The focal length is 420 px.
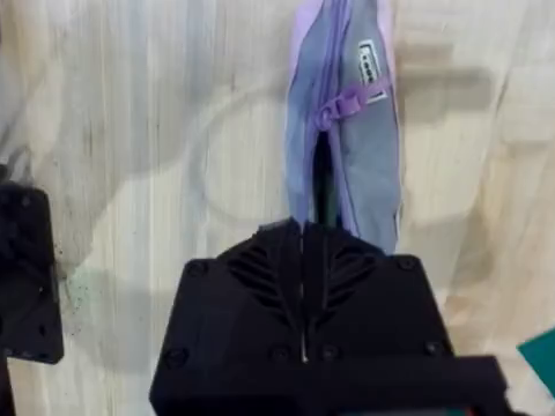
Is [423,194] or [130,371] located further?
[130,371]

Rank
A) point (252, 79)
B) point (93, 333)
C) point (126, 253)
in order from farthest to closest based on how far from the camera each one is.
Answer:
point (93, 333)
point (126, 253)
point (252, 79)

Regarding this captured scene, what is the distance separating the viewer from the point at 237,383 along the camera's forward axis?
0.370ft

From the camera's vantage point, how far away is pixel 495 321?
383mm

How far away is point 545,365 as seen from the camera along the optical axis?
38.8cm

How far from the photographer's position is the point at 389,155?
29.2cm

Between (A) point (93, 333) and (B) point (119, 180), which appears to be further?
(A) point (93, 333)

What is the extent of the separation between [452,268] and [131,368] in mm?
350

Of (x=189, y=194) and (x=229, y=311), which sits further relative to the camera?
(x=189, y=194)

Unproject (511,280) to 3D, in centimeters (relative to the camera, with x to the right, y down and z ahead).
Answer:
(20.8, 6.4, 36.7)

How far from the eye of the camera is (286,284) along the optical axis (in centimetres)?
16.5

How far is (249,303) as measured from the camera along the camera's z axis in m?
0.152

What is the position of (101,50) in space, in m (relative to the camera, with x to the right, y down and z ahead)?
(-0.145, -0.130, 0.354)

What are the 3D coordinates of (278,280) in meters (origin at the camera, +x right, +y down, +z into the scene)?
(0.000, 0.028, 0.166)

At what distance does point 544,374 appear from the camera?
39.2cm

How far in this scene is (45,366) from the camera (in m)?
0.485

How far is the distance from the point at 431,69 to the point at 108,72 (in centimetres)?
26.4

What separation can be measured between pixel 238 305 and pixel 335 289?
0.037m

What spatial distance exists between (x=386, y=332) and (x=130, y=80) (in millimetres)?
313

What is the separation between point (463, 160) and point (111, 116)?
0.983ft

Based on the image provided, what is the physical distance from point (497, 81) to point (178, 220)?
0.294 metres

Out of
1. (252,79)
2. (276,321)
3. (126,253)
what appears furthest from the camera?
(126,253)

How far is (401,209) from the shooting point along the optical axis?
35.9cm
